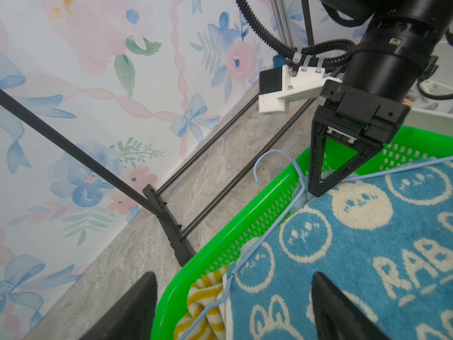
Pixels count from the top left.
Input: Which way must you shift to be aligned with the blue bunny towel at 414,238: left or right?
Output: Right.
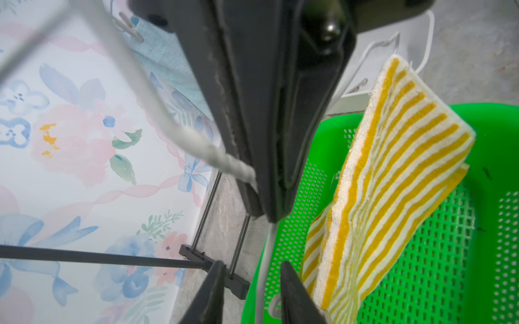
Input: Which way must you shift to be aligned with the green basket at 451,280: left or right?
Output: Right.
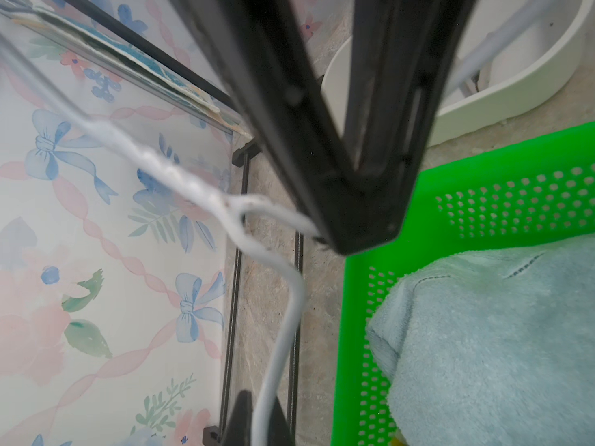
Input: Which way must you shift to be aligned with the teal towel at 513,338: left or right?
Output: Right.
